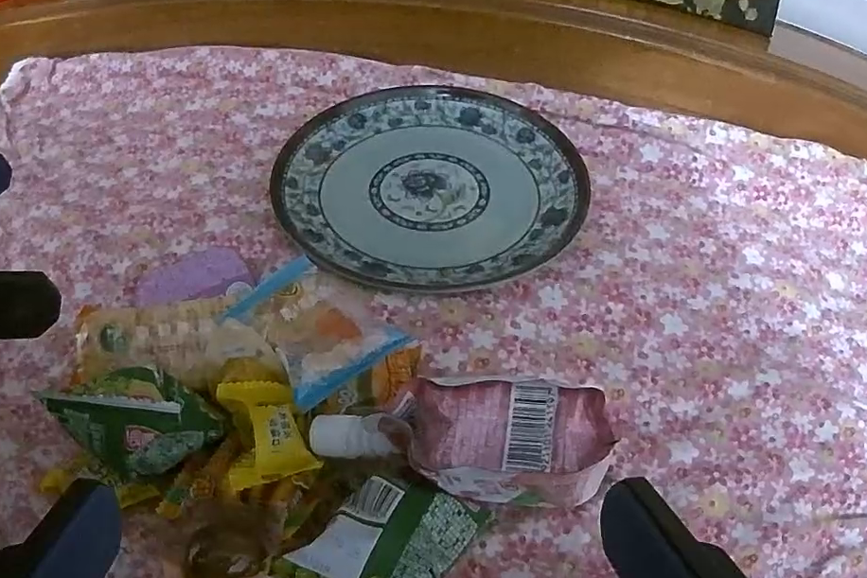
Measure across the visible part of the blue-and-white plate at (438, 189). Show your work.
Physical size ≈ 17.6 cm
Edge pixels: (271, 189), (589, 189)
Size in pixels = 589 - 271 = 318 px
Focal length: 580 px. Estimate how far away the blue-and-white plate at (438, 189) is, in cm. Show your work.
Distance from the camera = focal length * physical size / size in pixels = 580 * 17.6 / 318 = 32.1 cm
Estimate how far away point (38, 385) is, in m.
0.252
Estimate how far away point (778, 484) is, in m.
0.189
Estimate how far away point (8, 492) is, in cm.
19.3
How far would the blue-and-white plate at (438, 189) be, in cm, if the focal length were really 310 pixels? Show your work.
Distance from the camera = focal length * physical size / size in pixels = 310 * 17.6 / 318 = 17.2 cm
